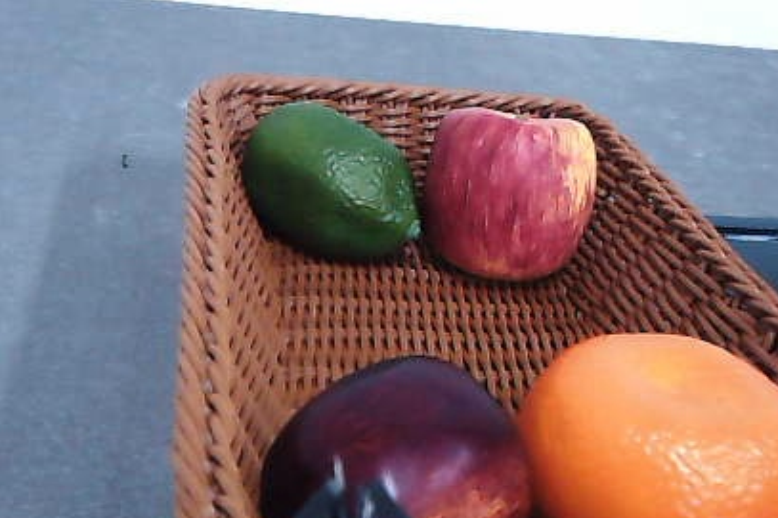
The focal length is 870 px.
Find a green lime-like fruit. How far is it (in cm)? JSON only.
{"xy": [327, 186], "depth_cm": 34.6}
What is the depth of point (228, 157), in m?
0.355
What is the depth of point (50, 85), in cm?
51.7
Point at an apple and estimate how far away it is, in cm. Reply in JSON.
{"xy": [511, 182], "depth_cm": 33.5}
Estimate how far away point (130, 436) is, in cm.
29.0
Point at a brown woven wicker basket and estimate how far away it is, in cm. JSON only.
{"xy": [278, 322], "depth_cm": 33.2}
